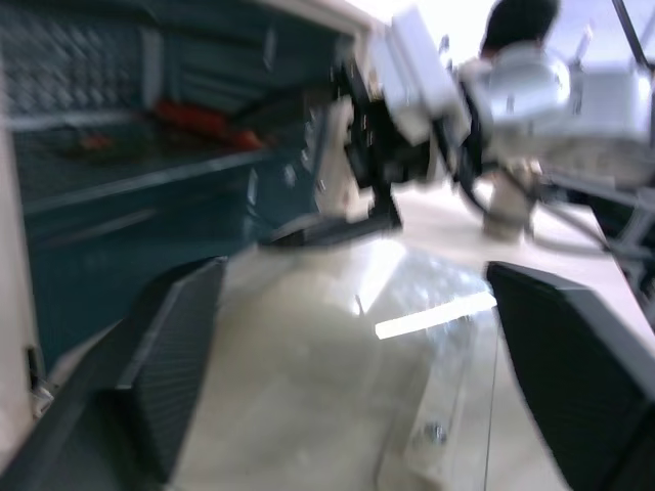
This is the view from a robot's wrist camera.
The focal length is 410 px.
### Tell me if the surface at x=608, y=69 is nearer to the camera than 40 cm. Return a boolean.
true

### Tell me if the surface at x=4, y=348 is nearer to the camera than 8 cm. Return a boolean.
false

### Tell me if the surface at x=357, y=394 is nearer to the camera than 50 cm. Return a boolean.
true

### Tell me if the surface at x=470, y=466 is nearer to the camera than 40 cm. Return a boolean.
true

